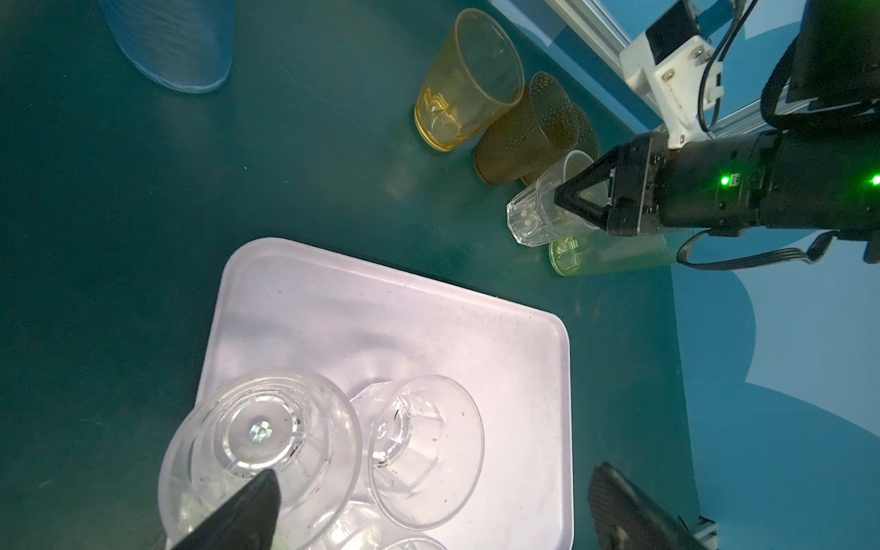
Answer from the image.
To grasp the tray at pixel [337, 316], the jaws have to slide left.
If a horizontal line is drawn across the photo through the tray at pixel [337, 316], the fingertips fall below it.
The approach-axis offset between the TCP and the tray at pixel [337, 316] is 161 millimetres.
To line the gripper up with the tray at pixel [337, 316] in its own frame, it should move 77 millimetres left and 36 millimetres down.
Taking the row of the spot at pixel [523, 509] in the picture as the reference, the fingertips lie above it.
